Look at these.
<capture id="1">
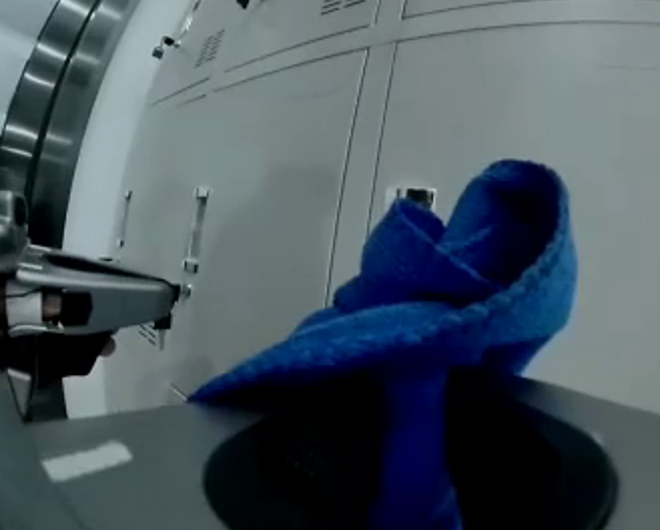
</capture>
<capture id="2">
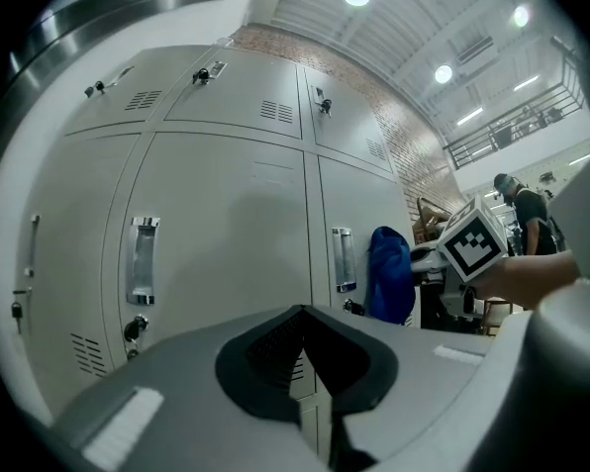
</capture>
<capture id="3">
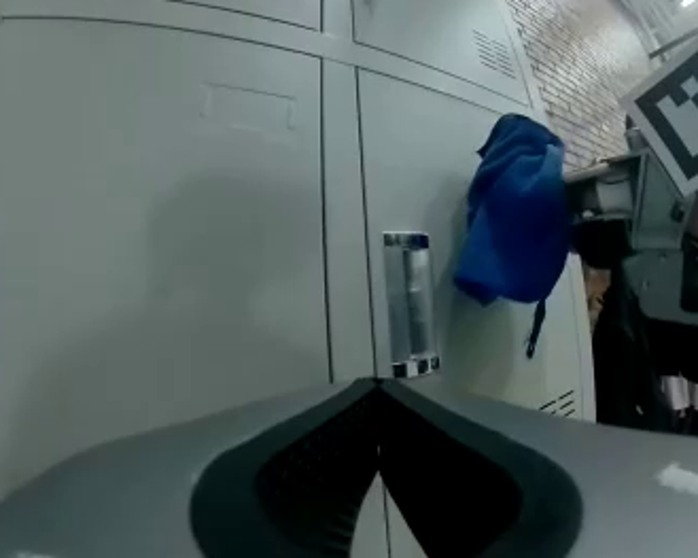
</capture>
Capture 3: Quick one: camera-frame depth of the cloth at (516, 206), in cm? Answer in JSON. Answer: {"estimate_cm": 19.1}
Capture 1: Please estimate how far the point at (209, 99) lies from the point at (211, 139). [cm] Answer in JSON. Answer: {"estimate_cm": 8.1}
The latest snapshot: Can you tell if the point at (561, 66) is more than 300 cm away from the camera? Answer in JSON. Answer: {"estimate": false}
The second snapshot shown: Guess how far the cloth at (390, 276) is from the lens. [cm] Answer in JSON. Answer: {"estimate_cm": 20.0}
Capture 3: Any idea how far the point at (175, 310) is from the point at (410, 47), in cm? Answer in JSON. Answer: {"estimate_cm": 31.4}
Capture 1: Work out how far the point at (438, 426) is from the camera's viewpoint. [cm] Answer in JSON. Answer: {"estimate_cm": 8.4}
